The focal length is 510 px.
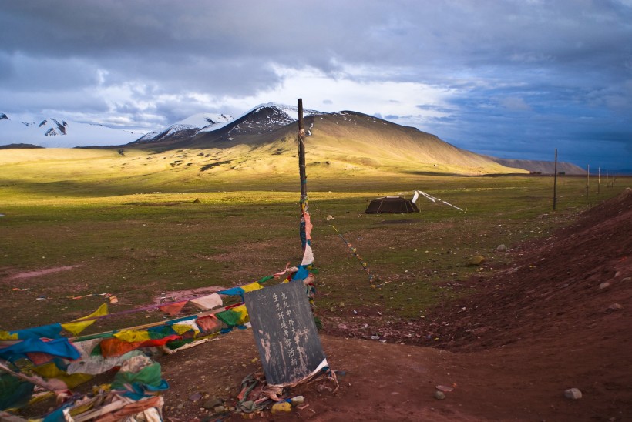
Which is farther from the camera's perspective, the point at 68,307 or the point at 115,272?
the point at 115,272

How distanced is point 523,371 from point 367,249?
62.7 ft

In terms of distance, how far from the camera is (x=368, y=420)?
23.5 ft

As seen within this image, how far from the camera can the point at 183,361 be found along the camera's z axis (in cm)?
1004

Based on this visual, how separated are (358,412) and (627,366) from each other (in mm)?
4067

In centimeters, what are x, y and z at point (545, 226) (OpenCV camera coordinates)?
(1393, 91, 3103)

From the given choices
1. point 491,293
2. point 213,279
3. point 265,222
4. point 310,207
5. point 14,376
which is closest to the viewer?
point 14,376

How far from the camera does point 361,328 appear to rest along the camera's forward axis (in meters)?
13.9

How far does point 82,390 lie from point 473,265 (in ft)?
52.8

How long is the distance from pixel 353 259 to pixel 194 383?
16.3 m

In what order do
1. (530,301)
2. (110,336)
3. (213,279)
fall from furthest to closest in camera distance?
(213,279) > (530,301) > (110,336)

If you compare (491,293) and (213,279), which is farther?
(213,279)

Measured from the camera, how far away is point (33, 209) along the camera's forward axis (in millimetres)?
60094

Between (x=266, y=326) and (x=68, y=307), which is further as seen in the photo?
(x=68, y=307)

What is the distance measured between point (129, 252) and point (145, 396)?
21.3 m

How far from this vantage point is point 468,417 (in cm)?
712

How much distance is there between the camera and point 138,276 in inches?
852

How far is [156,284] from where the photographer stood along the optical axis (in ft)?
65.5

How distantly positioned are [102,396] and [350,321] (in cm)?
865

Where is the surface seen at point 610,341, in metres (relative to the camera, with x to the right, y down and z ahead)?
(4.98, 2.21, 8.62)

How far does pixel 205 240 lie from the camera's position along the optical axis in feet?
105

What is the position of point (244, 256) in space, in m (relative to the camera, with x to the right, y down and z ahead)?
(-3.66, 2.31, 26.22)

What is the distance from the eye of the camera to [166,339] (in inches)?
356
